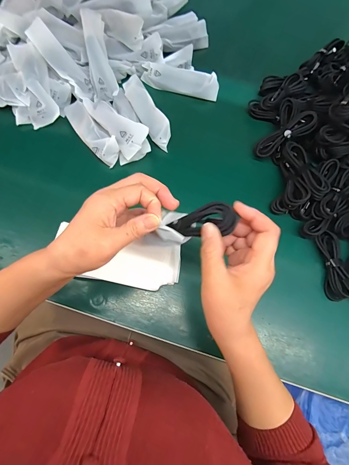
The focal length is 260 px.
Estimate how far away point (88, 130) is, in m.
0.441
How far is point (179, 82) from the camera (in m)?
0.493
